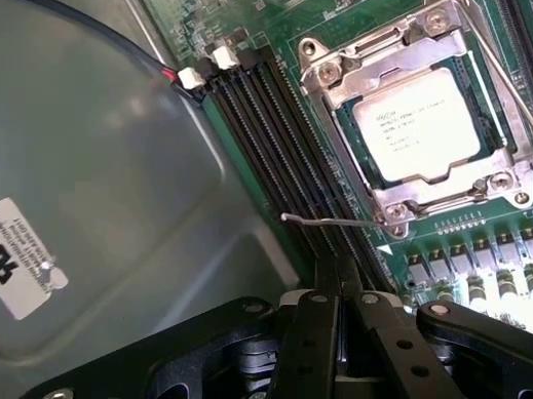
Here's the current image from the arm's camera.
**To tow the cpu further from the centre of the photo, which side of it should the rope be tied to, left or right?**
right

**If the socket lever were mistakenly moved to exactly where the cpu is, would it shift to the right or left?**
right

